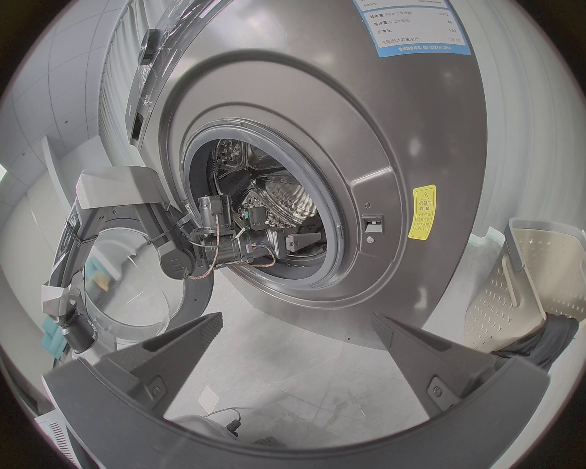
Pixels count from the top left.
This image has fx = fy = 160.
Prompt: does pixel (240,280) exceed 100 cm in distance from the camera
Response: Nope.

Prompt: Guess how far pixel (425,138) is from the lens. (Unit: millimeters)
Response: 79 mm.

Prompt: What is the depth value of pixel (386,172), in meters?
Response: 0.113 m.

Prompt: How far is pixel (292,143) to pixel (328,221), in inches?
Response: 3.5 in.

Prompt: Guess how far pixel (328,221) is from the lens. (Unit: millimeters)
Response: 173 mm.

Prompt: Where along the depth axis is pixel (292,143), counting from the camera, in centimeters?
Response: 13.8 cm.

